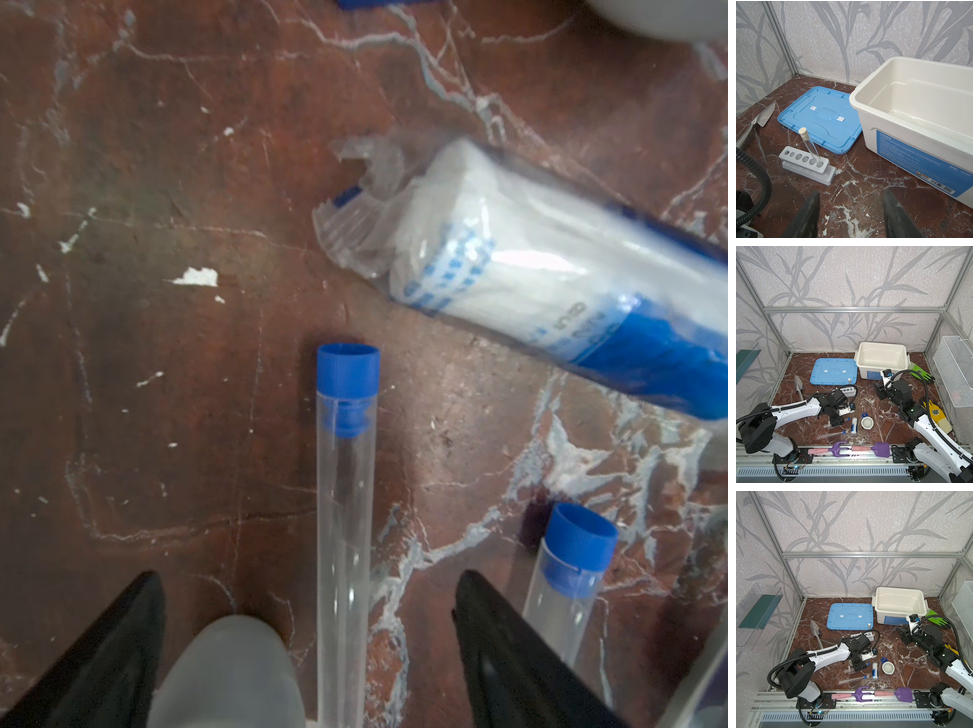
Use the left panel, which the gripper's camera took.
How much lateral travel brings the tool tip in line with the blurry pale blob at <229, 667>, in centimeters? Left: 2 centimeters.
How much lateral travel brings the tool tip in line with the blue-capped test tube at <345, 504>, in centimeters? Right: 1 centimeter.
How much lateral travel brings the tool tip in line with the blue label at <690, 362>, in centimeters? Right: 7 centimeters.
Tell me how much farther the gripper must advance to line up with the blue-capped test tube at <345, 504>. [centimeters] About 3 centimeters.
